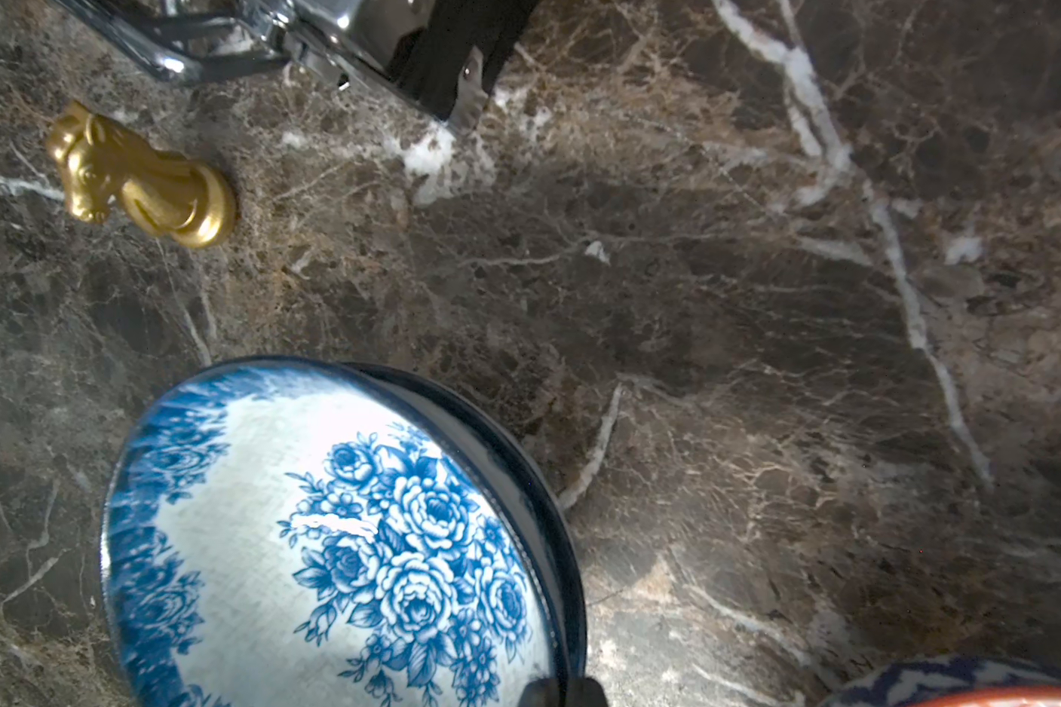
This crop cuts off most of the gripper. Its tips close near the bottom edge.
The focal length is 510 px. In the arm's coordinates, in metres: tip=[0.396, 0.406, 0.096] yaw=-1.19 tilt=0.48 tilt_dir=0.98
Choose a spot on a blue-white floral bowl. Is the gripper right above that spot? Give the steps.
Blue-white floral bowl: pixel (341, 570)
Spot straight below the gripper: (581, 646)
Gap right in the picture ~ -0.079 m
Gap up in the picture ~ 0.000 m
Picture right, in the arm's axes = (cos(yaw), sin(yaw)) = (cos(-1.19), sin(-1.19)) = (0.372, -0.928)
Picture up, in the arm's axes = (-sin(yaw), cos(yaw)) = (0.928, 0.372)
Move = gap right * picture right + gap up * picture up = -0.079 * (0.372, -0.928) + 0.000 * (0.928, 0.372) = (-0.029, 0.073) m
New position = tip + move = (0.396, 0.406) + (-0.029, 0.073) = (0.367, 0.479) m
Length of the move = sqrt((-0.029)**2 + 0.073**2) = 0.079 m
Lined up (within 0.02 m)? 0.079 >= 0.02, so no
